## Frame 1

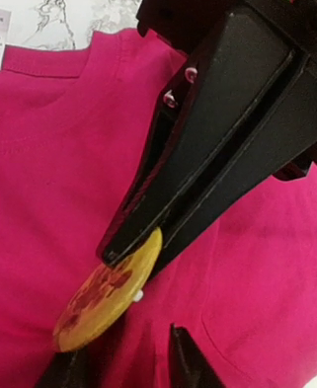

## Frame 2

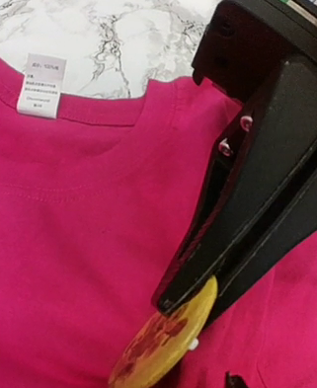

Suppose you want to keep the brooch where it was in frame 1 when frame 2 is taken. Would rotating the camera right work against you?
no
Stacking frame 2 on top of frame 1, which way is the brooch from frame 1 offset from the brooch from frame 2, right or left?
left
